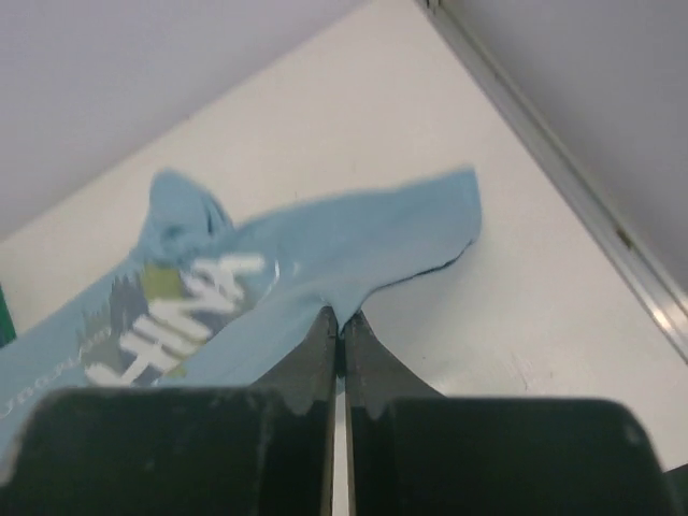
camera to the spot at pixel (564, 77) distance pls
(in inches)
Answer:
16.6 inches
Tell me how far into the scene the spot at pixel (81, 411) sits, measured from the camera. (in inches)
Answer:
1.2 inches
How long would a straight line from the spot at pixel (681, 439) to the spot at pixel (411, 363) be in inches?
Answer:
10.1 inches
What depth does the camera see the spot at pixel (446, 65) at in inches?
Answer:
23.4 inches
